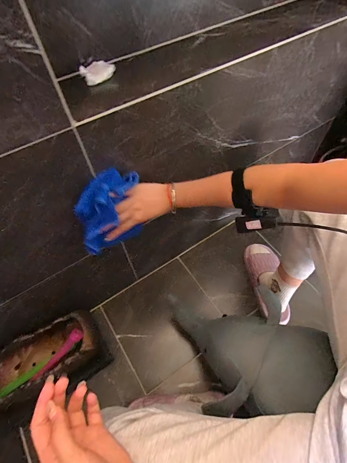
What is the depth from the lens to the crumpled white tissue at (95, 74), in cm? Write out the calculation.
Edge pixels: (80, 75), (115, 65)
Physical size parallel to the image plane ≈ 5.9 cm
Size in the image = √((115 − 80)² + (75 − 65)²) = 36 px
Focal length ≈ 250 px
Distance = focal length × physical size / size in the image = 250 × 5.9 / 36 = 41.0 cm
